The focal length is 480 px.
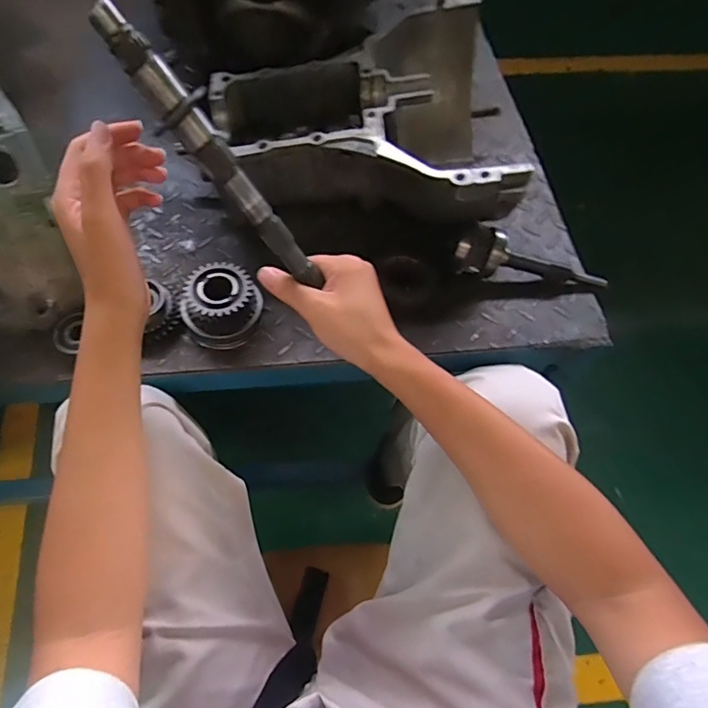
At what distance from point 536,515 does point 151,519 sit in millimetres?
287

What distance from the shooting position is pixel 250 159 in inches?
19.39

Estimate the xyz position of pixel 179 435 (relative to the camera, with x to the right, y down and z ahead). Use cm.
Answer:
(-15.2, 7.2, 39.4)

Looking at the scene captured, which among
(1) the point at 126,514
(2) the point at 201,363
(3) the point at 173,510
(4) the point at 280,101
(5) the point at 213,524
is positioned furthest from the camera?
(4) the point at 280,101

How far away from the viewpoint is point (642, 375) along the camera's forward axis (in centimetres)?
169.3

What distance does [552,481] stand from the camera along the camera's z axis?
343 millimetres

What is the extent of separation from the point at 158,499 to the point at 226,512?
89mm

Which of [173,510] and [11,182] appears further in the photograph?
[11,182]

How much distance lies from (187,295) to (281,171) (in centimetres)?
16.3

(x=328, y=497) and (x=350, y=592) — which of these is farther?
(x=328, y=497)

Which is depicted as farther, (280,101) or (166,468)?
(280,101)

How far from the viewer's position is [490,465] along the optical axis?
35.9cm

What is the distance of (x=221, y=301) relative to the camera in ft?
1.491

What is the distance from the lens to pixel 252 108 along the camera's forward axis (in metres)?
0.570

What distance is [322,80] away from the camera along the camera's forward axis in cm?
55.1

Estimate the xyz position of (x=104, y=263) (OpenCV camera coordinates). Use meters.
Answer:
(-0.165, -0.058, 0.307)

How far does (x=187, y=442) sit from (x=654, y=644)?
365mm

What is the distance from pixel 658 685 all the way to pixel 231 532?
328 millimetres

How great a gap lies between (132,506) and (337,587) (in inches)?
14.62

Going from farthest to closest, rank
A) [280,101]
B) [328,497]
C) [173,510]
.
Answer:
[328,497], [280,101], [173,510]

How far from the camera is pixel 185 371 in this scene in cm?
46.6

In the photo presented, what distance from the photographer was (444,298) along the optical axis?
0.539 meters

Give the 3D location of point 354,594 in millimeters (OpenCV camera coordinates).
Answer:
(-1, 326, 613)
